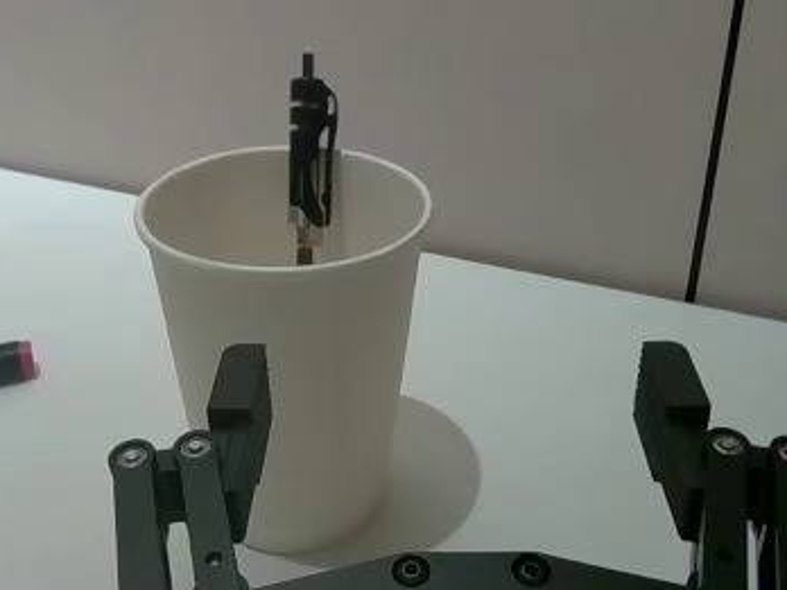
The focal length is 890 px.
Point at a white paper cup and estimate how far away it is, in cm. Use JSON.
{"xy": [331, 317], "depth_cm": 24.2}
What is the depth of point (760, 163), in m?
0.403
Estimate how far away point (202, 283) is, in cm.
23.9
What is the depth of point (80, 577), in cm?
27.8
